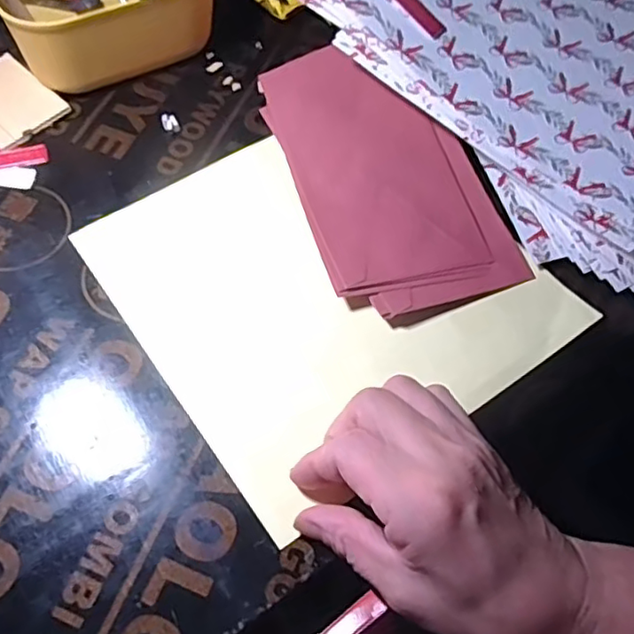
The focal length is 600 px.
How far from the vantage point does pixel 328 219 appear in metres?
0.352

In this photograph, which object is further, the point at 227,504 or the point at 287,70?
the point at 287,70

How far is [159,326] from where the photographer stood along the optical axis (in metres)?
0.324

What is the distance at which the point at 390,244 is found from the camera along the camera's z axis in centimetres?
34.7

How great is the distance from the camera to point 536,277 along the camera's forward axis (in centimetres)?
35.5

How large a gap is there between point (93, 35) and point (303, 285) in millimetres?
197

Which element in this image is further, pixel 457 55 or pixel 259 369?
pixel 457 55

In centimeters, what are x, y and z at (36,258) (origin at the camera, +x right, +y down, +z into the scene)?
(-16.1, -3.2, 33.9)

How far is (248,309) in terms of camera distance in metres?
0.338

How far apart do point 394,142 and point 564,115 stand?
0.320 ft

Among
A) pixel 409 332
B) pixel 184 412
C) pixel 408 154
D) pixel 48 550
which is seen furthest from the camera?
pixel 408 154

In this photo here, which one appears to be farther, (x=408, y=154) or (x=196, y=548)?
(x=408, y=154)

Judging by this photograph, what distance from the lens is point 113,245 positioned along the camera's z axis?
1.145 ft

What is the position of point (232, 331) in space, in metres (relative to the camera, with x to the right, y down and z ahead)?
(-0.048, 0.009, 0.330)

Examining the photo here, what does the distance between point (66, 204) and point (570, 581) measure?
32.8 centimetres

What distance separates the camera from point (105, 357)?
309 mm

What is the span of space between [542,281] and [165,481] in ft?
0.771

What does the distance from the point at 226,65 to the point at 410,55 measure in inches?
5.22

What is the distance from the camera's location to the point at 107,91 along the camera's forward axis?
409 mm

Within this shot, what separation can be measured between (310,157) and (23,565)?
10.66 inches

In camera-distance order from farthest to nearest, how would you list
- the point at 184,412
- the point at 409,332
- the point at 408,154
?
the point at 408,154 > the point at 409,332 > the point at 184,412

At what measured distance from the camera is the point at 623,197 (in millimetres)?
342

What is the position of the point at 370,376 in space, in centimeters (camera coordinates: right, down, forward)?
(2.7, 3.2, 31.3)
